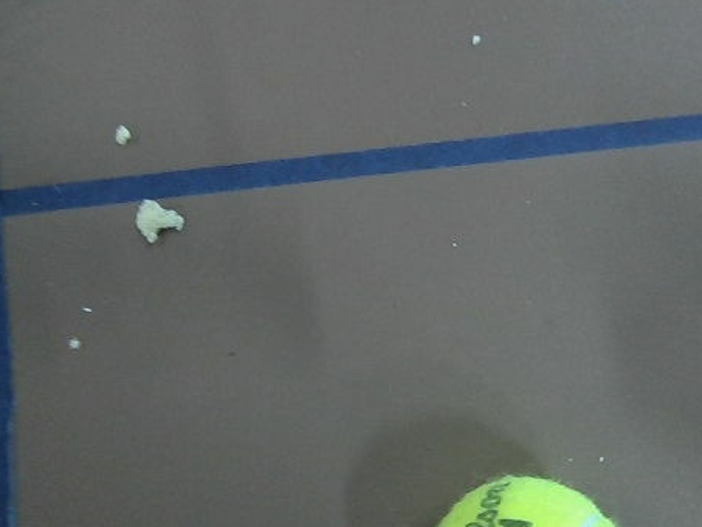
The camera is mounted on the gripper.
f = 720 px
Q1. Depth reading at the surface at (89, 320)? I need it in millimetres. A rough figure will do. Leave out the unit.
A1. 271

Q2. Report the point-to-point distance between the surface at (428, 20) and the surface at (89, 320). I need it in millimetres. A rough figure will do. Leave out the unit.
A2. 169

Q3. distance from camera to the surface at (646, 134)? I need it in millimetres. A rough figure will do. Leave out the unit.
A3. 269

